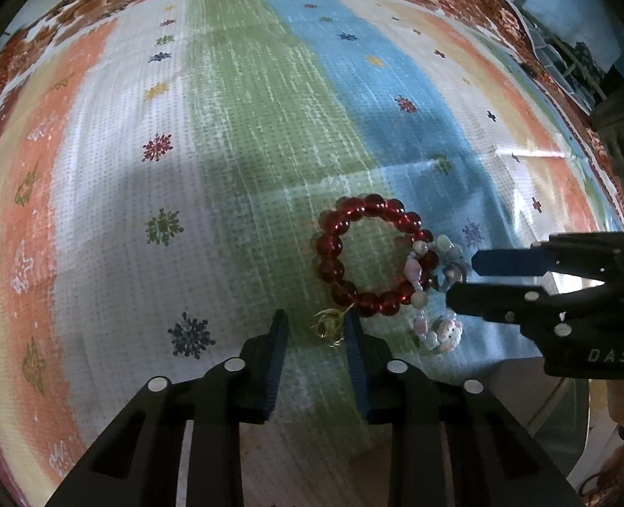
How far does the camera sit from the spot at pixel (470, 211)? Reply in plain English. The spot at pixel (470, 211) is at a depth of 0.164 m.
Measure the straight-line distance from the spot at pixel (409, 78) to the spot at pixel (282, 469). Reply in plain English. Going straight from the spot at pixel (409, 78) to the spot at pixel (282, 469) covers 0.319 m.
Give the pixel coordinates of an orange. The camera can't see the orange from here.
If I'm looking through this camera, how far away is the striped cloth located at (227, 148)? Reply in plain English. The range from the camera to the striped cloth located at (227, 148) is 0.140 m.
